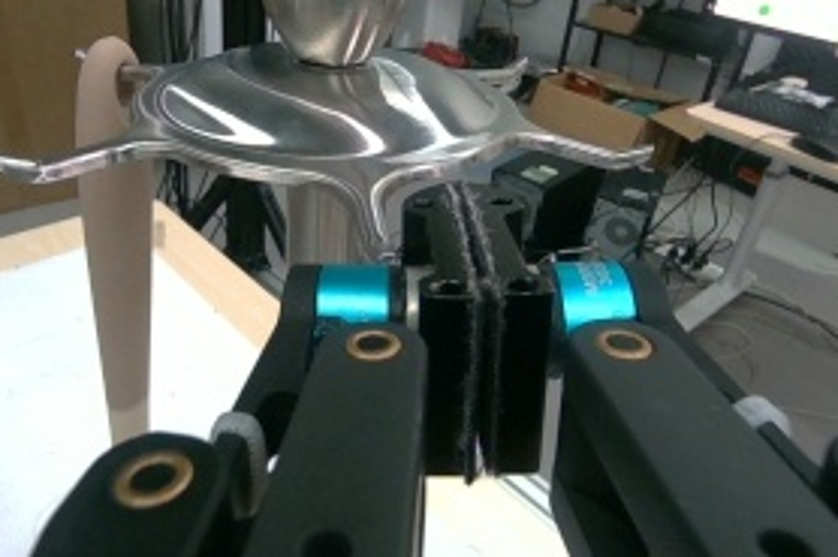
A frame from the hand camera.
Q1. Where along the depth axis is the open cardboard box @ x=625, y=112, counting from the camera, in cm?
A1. 248.5cm

